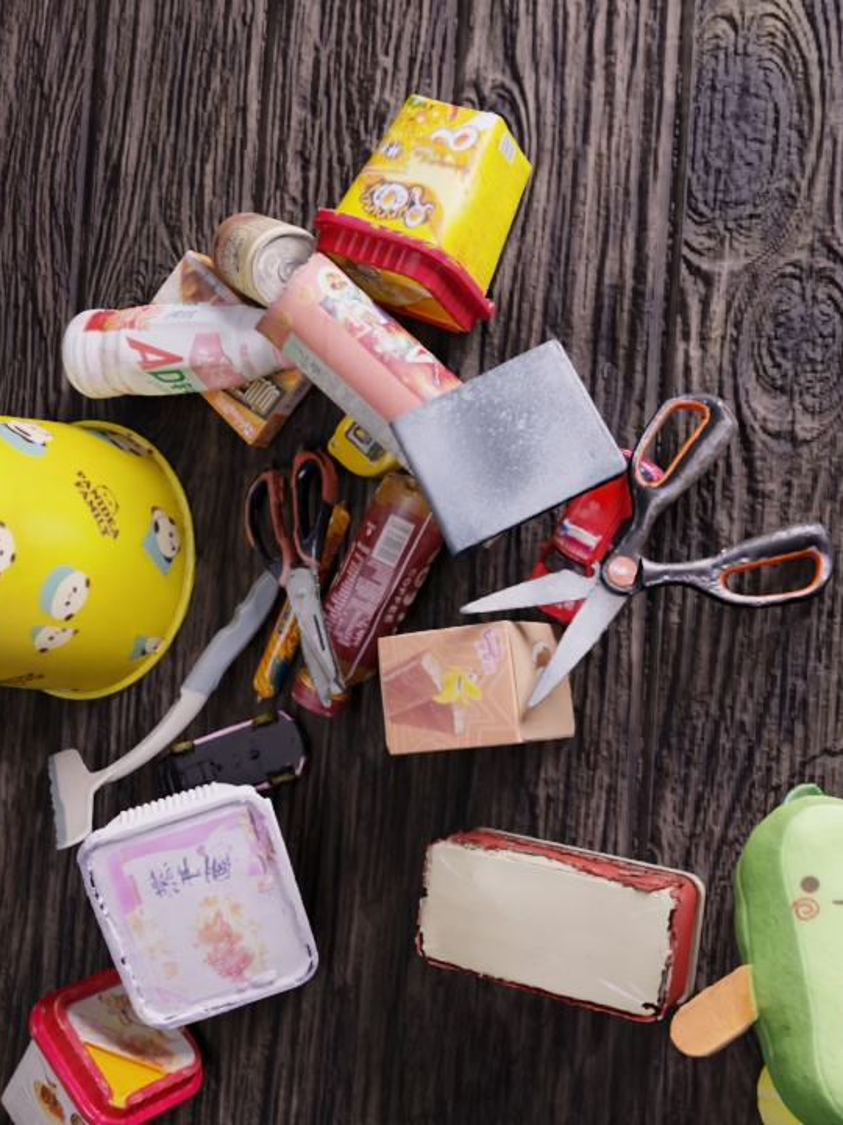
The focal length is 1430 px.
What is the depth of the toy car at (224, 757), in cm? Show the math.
Edge pixels: (160, 789), (304, 740)
Real size ~ 11.3 cm
Size in pixels = sqrt((304 - 160)**2 + (789 - 740)**2) = 152 px
Depth = focal length * real size / size in pixels = 1430 * 11.3 / 152 = 106.3 cm
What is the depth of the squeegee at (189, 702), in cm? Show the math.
Edge pixels: (276, 577), (54, 822)
Real size ~ 24.6 cm
Size in pixels = sqrt((276 - 54)**2 + (822 - 577)**2) = 331 px
Depth = focal length * real size / size in pixels = 1430 * 24.6 / 331 = 106.3 cm
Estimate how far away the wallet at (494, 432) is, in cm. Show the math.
Edge pixels: (421, 488), (593, 401)
Real size ~ 12.0 cm
Size in pixels = sqrt((593 - 421)**2 + (488 - 401)**2) = 193 px
Depth = focal length * real size / size in pixels = 1430 * 12.0 / 193 = 88.9 cm
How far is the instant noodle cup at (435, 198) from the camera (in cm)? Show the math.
Edge pixels: (450, 103), (393, 310)
Real size ~ 14.5 cm
Size in pixels = sqrt((450 - 393)**2 + (310 - 103)**2) = 215 px
Depth = focal length * real size / size in pixels = 1430 * 14.5 / 215 = 96.4 cm
